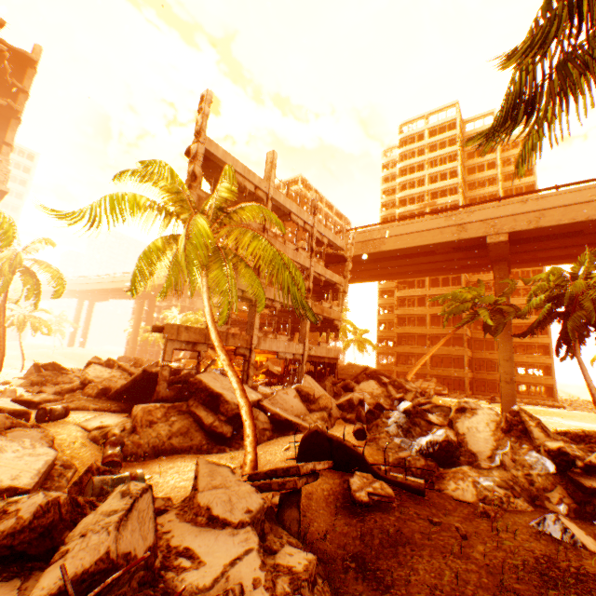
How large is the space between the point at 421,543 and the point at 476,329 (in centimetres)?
5711

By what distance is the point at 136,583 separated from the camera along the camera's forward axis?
3.64 m

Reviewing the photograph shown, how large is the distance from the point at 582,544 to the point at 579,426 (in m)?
28.7

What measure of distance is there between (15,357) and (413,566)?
72.6 m

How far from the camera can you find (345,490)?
7.72 meters

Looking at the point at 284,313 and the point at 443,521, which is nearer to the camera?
the point at 443,521

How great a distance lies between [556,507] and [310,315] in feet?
26.1

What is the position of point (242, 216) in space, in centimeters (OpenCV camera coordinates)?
(-165, -243, 888)

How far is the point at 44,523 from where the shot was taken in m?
3.33

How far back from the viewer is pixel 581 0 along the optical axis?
4.33 m

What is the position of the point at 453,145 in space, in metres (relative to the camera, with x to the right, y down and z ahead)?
(27.09, -26.60, 52.06)

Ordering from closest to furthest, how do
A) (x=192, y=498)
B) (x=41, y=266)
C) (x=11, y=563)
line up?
(x=11, y=563) < (x=192, y=498) < (x=41, y=266)

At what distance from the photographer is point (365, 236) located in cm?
3491

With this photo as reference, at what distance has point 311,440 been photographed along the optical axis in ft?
28.9

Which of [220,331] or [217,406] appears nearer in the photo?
[217,406]

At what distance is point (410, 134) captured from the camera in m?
54.1

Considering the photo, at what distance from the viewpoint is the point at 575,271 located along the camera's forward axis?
20438 millimetres

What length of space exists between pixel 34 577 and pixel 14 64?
46967 mm

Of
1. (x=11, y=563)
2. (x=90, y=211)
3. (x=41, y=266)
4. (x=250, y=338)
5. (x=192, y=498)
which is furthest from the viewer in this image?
(x=41, y=266)

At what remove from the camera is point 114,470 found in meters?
6.30

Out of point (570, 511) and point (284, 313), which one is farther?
point (284, 313)

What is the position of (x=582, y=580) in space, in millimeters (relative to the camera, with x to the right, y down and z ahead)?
(5057, 5024, 5297)

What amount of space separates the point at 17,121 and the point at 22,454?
38.4m
